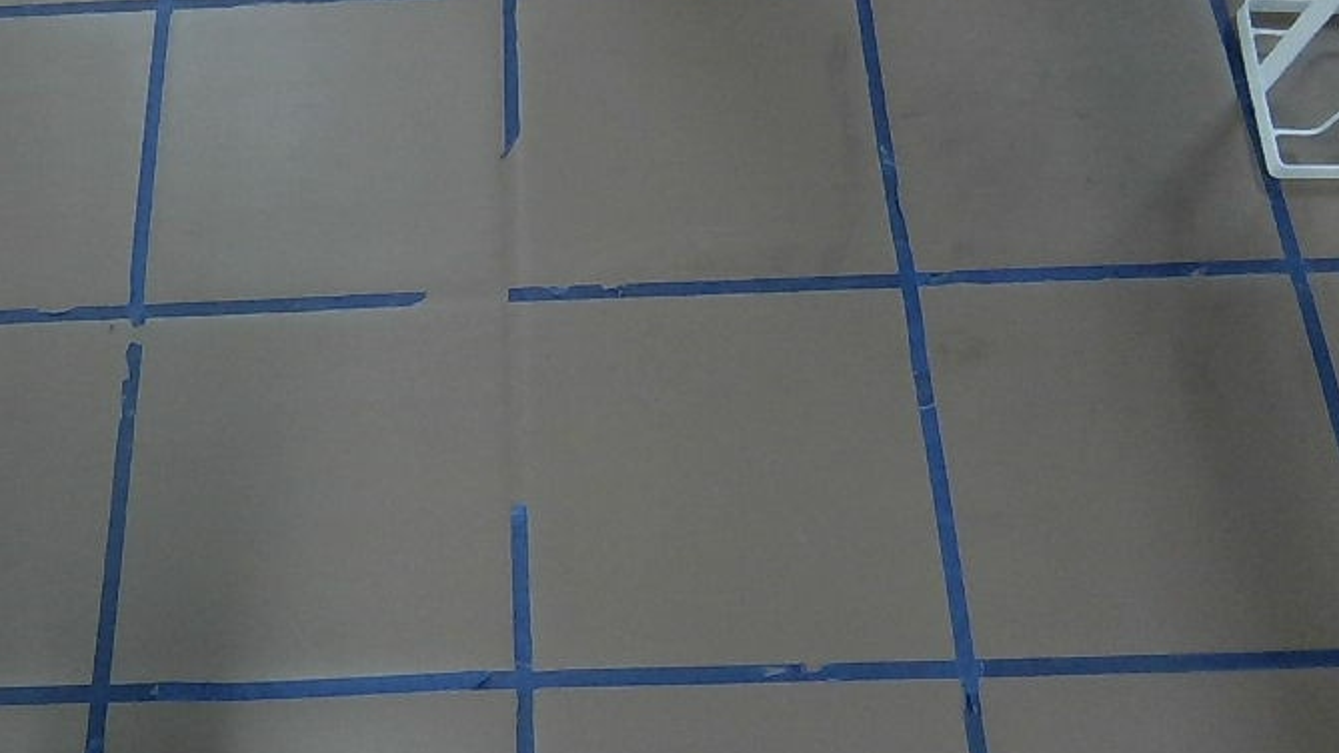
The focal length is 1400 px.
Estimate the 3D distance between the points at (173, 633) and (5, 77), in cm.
42.3
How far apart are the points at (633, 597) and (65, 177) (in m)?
0.470
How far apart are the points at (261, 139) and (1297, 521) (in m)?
0.675
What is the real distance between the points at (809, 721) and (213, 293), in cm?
44.6
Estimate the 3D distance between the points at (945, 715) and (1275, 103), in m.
0.462
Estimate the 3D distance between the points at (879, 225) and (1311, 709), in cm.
36.1
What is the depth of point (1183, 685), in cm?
76.8
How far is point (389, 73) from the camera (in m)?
0.959
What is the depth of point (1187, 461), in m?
0.818
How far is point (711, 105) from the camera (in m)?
0.938
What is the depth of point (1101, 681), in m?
0.769
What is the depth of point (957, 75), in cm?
93.7
